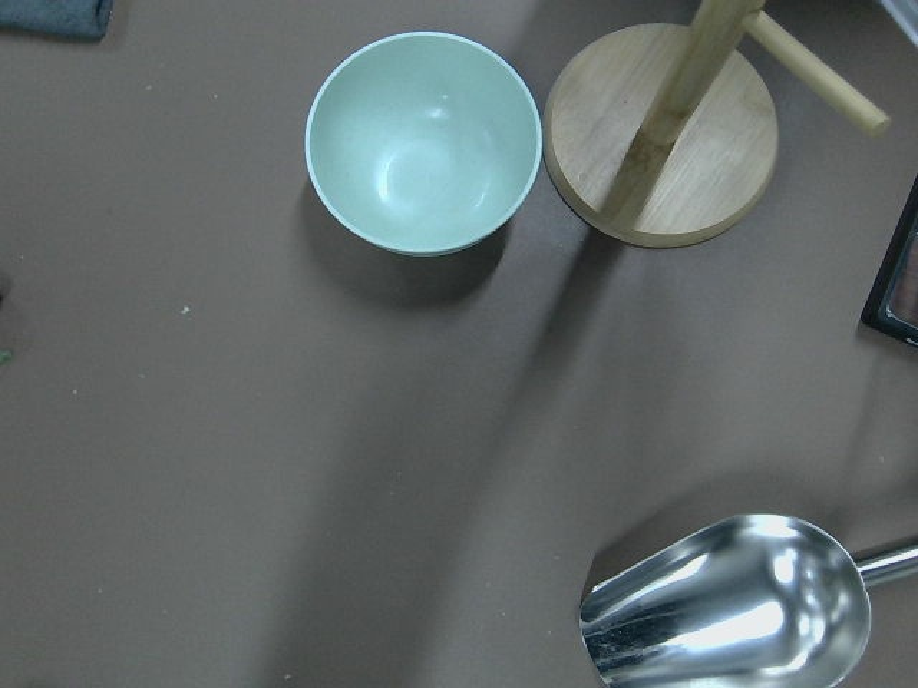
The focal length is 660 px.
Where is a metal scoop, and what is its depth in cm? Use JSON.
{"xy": [756, 602], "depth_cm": 36.9}
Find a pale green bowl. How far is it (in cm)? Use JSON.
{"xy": [425, 129], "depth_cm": 42.4}
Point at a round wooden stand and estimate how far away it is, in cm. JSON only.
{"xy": [712, 178], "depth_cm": 41.8}
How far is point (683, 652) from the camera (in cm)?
37.0
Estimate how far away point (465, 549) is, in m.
0.393
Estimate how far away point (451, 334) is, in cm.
41.5
